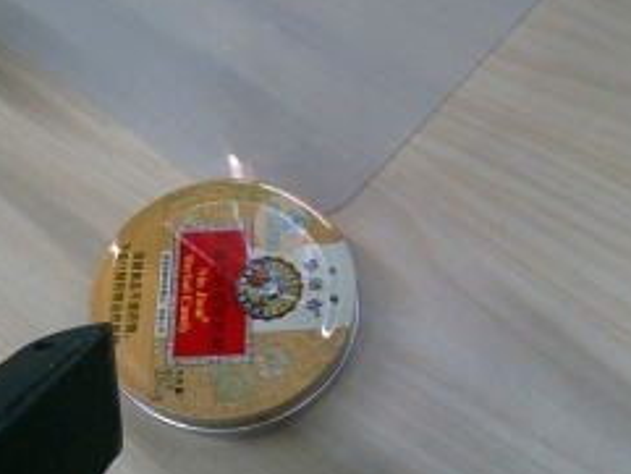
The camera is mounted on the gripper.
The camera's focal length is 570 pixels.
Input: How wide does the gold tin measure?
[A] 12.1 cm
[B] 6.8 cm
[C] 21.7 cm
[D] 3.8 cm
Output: B
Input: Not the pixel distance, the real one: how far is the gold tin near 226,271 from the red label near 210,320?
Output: 1.5 cm.
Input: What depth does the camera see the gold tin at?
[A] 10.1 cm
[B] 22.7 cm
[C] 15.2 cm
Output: C
